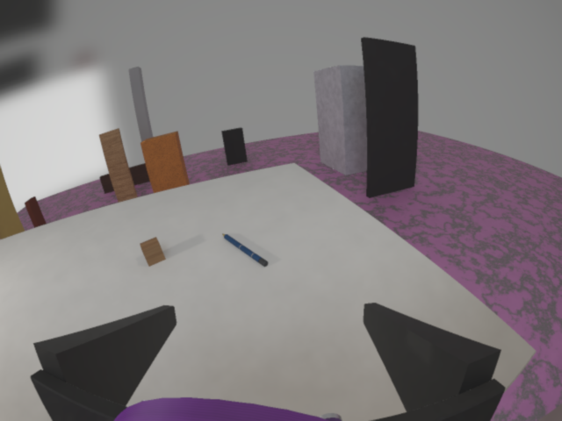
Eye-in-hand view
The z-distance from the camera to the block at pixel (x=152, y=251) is 39.3 centimeters.
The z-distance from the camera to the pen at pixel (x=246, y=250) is 40.2 centimeters.
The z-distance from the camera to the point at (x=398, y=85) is 161.9 centimeters.
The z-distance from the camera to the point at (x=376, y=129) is 171.7 centimeters.
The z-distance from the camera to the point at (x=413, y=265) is 33.0 centimeters.
